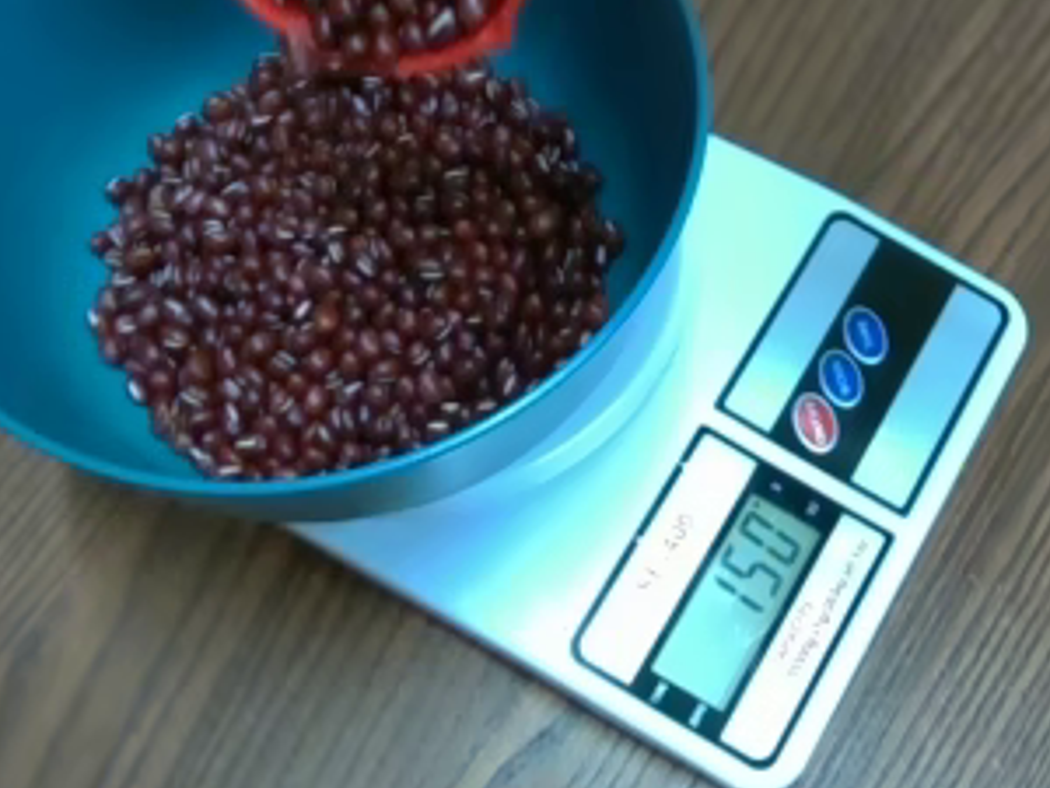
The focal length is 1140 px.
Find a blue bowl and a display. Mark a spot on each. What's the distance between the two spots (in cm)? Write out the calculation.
Blue bowl: pixel (75, 29), depth ≈ 26.2 cm
Display: pixel (757, 562), depth ≈ 27.9 cm
Difference in the image plane ≈ 20.2 cm
Depth difference = 27.9 - 26.2 = 1.7 cm
Straight-line distance = √(difference in the image plane² + depth difference²) = √(20.2² + 1.7²) = 20.3 cm
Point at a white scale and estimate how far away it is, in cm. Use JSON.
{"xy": [673, 562], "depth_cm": 27.7}
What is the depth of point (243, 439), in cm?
25.6
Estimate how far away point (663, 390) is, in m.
0.288
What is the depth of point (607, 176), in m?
0.280
